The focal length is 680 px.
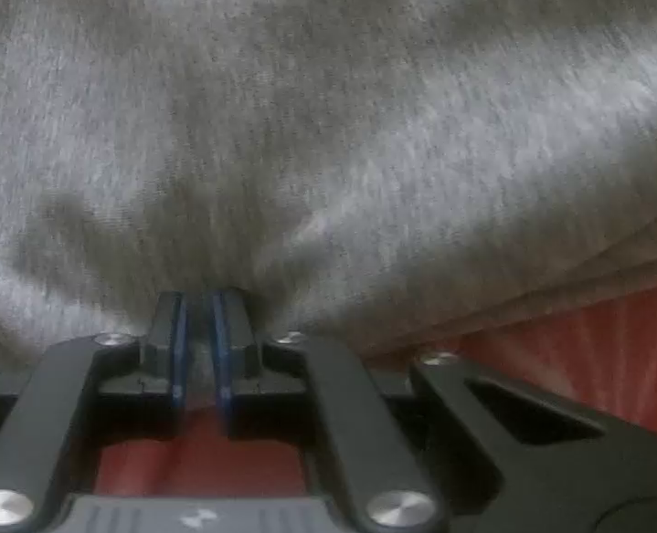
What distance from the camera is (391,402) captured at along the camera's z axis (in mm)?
86

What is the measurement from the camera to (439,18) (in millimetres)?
126

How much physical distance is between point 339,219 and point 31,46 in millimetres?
103

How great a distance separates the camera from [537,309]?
11.6cm

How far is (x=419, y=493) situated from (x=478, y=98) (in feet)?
0.258

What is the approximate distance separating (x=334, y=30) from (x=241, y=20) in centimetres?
2.2

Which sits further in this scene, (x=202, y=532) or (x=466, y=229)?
(x=466, y=229)

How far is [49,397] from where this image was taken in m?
0.075

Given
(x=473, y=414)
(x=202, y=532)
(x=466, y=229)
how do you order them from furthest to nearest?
1. (x=466, y=229)
2. (x=473, y=414)
3. (x=202, y=532)

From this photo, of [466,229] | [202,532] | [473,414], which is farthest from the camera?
[466,229]

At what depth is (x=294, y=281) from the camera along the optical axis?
0.398 feet

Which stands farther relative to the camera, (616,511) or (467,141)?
(467,141)

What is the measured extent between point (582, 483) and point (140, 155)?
4.33 inches

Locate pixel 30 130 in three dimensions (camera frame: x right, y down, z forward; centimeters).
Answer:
(-7.3, -3.2, 15.0)

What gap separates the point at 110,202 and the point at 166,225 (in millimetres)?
15

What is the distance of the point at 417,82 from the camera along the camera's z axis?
0.124 m

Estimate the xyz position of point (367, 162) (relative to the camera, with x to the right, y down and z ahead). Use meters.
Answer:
(0.007, -0.019, 0.122)

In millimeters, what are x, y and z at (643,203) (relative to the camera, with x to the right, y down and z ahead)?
(53, -9, 103)

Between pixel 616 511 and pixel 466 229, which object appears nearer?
pixel 616 511

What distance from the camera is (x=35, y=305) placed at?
0.437 ft

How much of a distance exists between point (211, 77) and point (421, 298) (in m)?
0.066

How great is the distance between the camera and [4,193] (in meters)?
0.145

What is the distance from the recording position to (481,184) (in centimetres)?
11.1
